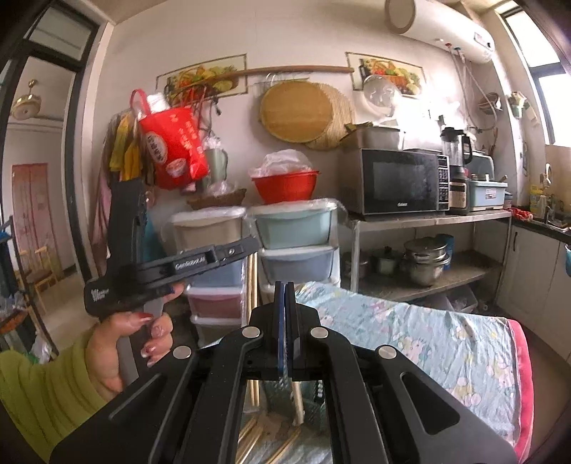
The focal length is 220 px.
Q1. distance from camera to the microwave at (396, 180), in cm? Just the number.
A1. 76.6

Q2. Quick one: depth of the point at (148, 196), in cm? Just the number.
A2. 100.4

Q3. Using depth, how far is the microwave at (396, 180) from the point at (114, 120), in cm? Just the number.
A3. 164.3

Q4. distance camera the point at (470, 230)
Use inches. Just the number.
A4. 46.2

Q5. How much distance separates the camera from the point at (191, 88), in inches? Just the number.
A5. 37.9

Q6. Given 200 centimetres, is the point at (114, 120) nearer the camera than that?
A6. yes

